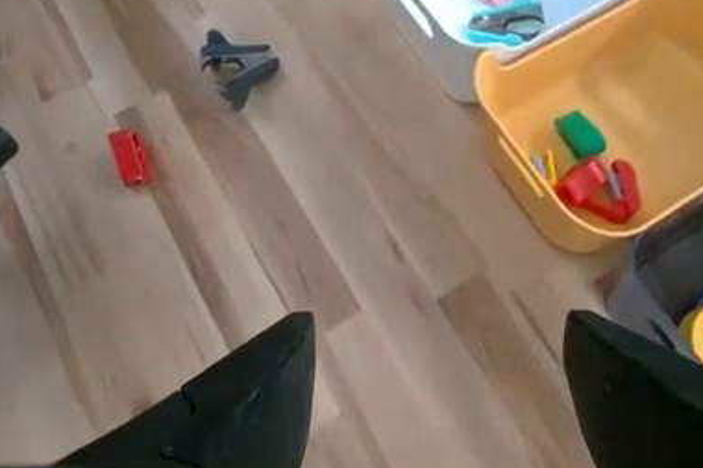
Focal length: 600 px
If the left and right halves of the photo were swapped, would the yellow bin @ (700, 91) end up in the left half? Yes.
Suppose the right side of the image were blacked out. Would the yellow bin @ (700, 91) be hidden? Yes.
